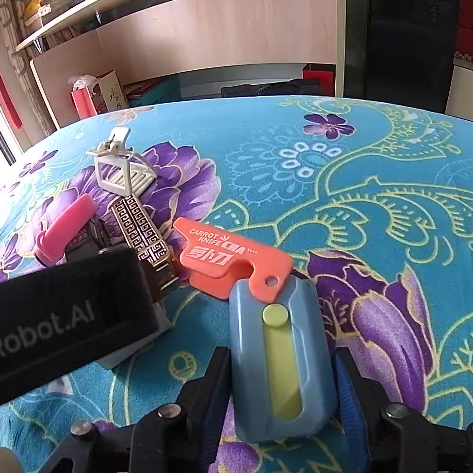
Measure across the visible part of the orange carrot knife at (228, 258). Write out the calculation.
Actual span ≈ 3.2 cm
Opposite edges: (214, 296), (237, 235)
Span in the image = √((237 − 214)² + (296 − 235)²) = 65 px
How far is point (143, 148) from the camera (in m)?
0.247
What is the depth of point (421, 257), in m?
0.152
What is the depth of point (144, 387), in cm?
12.0
